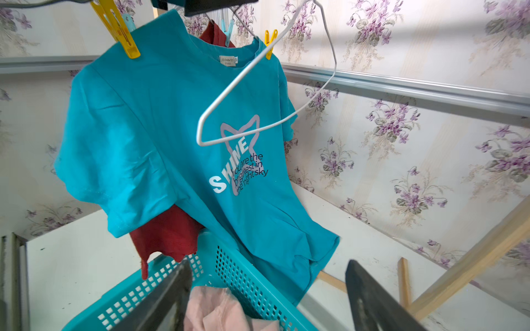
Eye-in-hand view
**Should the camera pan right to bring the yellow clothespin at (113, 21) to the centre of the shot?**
No.

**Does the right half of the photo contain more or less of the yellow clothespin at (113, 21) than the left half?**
Less.

